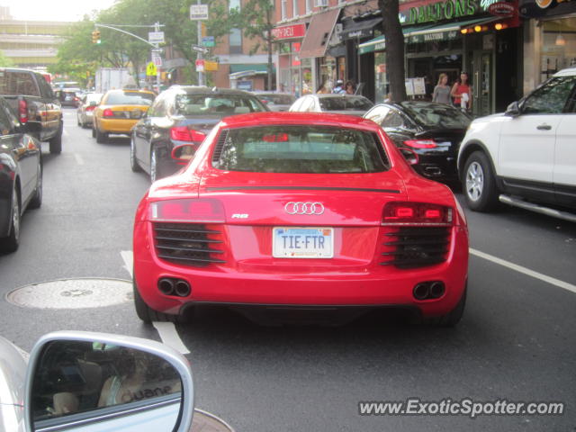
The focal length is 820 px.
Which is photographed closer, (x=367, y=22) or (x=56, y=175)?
(x=56, y=175)

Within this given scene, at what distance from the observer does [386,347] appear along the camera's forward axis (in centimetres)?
491

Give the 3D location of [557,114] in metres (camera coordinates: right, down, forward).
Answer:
(2.95, -1.11, 9.03)

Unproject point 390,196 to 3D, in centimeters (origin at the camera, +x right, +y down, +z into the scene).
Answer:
(58, -11, 467)

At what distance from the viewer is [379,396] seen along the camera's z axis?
408 centimetres

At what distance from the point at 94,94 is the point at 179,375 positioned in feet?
119

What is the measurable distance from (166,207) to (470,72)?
22236 millimetres

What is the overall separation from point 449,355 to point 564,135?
4.89 metres

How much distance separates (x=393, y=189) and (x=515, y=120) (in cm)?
558

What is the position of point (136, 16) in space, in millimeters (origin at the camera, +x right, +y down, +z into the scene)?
(-12504, -16437, 68000)

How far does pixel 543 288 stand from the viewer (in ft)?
21.2

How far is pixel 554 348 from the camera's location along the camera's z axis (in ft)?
16.1

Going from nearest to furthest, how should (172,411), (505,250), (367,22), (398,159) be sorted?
1. (172,411)
2. (398,159)
3. (505,250)
4. (367,22)

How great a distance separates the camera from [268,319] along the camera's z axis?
4699mm

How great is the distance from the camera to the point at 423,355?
15.7 ft

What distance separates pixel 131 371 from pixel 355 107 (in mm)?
16879

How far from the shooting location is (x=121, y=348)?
5.45ft

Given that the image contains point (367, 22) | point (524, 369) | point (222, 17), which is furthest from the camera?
point (222, 17)

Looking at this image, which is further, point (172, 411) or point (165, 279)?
point (165, 279)

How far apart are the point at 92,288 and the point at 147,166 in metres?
6.84

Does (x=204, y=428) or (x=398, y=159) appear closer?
(x=204, y=428)

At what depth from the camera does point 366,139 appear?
5.67 m

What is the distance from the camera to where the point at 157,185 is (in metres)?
5.04
